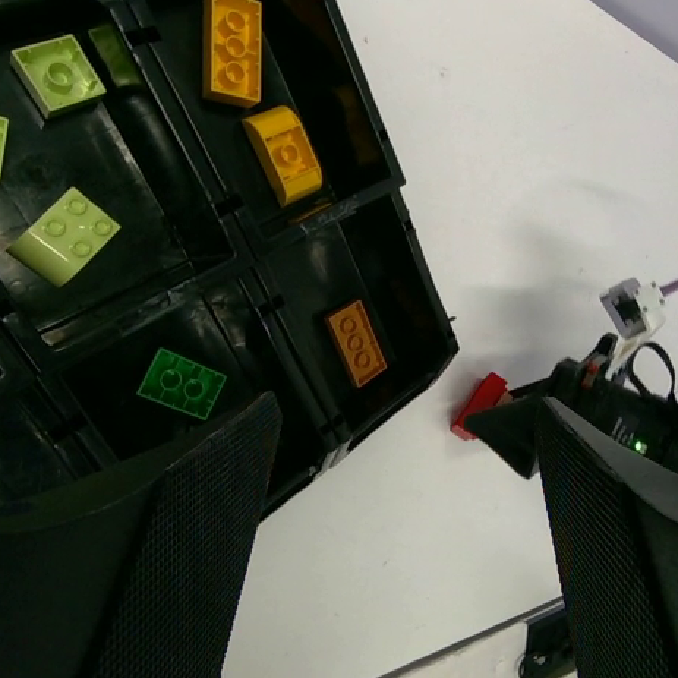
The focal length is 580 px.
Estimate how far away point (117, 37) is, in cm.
28.0
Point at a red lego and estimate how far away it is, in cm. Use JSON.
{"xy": [489, 390], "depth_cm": 54.0}
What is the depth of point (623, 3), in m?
0.649
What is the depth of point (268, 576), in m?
0.439
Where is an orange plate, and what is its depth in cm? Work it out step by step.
Location: (349, 324)
Opposite edges: (342, 308), (371, 380)
Size in the image = √((371 - 342)² + (380 - 308)²) = 78 px
True size ≈ 6.4 cm
Distance from the camera = focal length × true size / size in the image = 580 × 6.4 / 78 = 47.6 cm
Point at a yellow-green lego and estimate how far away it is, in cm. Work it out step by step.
Location: (69, 235)
Opposite edges: (33, 270), (96, 207)
Size in the image = √((96 - 33)² + (270 - 207)²) = 89 px
True size ≈ 4.8 cm
Distance from the camera = focal length × true size / size in the image = 580 × 4.8 / 89 = 31.3 cm
